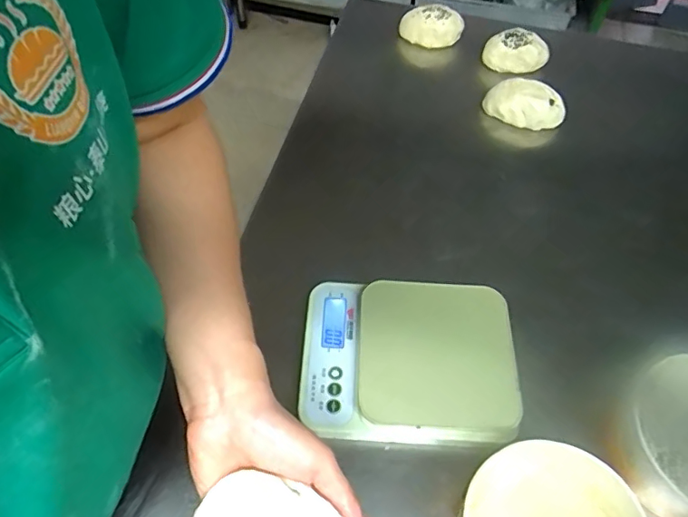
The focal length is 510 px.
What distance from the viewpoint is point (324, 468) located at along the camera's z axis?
0.31 metres

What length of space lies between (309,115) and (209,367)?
1.845 ft

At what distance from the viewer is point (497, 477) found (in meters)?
0.39

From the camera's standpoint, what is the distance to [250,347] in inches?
13.18

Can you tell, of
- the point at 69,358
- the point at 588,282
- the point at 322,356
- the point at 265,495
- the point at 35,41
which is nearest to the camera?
the point at 35,41

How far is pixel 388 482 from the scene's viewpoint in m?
0.43

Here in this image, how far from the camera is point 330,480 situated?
12.11 inches

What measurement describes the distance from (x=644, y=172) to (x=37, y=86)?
0.85m

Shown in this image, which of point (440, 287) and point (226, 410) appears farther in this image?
point (440, 287)

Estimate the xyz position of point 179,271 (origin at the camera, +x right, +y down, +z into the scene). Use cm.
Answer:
(-11.0, 0.9, 33.9)

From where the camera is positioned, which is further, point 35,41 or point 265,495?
point 265,495

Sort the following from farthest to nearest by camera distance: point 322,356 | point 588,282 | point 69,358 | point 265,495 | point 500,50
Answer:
point 500,50
point 588,282
point 322,356
point 265,495
point 69,358

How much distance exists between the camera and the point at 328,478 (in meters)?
0.31

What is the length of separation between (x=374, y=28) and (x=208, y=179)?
0.56 metres

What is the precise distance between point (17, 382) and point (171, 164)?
19.6cm

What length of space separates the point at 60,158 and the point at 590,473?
40.1cm

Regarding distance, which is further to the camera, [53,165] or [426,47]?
[426,47]

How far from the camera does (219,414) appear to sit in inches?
12.27

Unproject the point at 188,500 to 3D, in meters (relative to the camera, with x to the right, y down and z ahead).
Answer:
(-0.126, 0.196, 0.417)

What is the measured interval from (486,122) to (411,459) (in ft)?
1.54

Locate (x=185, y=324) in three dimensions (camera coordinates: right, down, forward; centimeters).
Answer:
(-10.3, 4.2, 33.0)

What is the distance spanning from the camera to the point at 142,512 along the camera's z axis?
412 millimetres

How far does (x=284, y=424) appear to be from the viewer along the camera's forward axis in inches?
12.30
